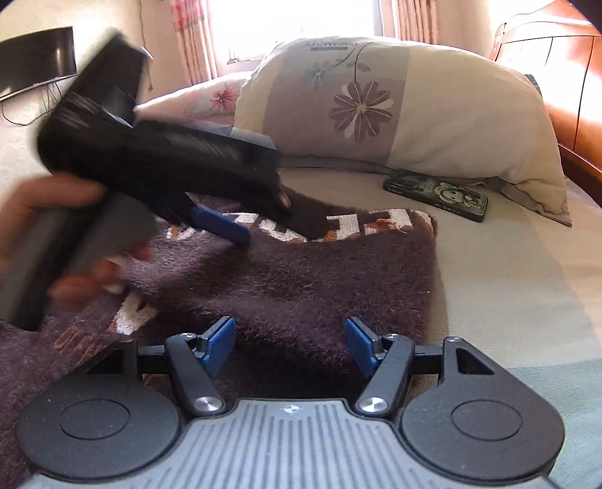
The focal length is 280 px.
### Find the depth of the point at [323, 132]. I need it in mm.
It's roughly 434 mm from the lens.

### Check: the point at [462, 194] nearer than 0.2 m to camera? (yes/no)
No

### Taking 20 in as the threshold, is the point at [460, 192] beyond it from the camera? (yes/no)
No

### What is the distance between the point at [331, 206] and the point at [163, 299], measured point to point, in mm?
Around 200 mm.

